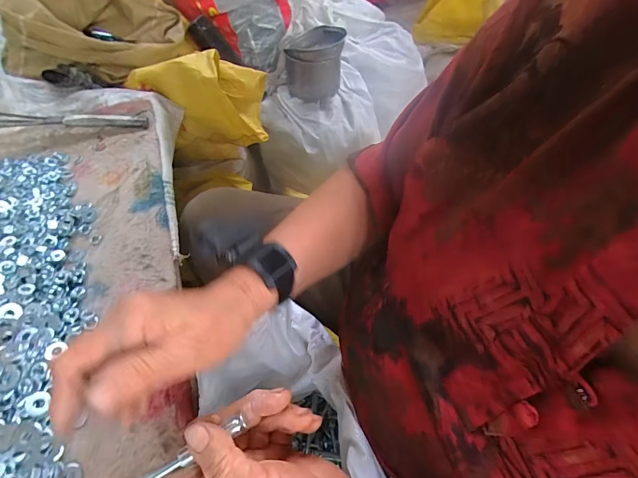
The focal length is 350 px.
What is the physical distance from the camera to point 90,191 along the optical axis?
454mm

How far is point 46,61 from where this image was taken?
60.8cm

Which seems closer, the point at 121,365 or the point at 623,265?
the point at 623,265

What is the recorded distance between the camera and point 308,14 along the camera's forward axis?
1.023 metres

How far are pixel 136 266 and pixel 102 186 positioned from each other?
0.155 m

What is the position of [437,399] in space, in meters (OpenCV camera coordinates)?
(0.079, 0.107, 0.241)

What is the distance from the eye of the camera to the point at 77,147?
510 millimetres

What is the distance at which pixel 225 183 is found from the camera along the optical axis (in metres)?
0.788

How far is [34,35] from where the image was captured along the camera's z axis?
1.871 feet

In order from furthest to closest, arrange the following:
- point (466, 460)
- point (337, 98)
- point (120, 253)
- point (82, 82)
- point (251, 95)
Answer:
point (337, 98)
point (251, 95)
point (82, 82)
point (120, 253)
point (466, 460)

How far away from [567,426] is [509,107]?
0.168 metres

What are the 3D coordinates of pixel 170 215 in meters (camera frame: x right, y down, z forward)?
(-0.185, -0.030, 0.434)

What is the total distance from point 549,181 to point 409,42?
106.7cm

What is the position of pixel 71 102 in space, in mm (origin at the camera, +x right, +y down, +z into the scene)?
(-407, -226, 571)

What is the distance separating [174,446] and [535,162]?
316 mm

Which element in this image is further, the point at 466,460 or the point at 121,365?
the point at 466,460

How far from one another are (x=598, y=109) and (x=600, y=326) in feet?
0.327

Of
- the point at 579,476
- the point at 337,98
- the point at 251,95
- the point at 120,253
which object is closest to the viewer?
the point at 579,476

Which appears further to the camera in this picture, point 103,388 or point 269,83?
point 269,83

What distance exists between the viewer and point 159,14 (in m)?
0.710

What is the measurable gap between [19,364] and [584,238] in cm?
42.3

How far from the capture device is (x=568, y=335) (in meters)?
0.174

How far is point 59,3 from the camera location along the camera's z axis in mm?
657
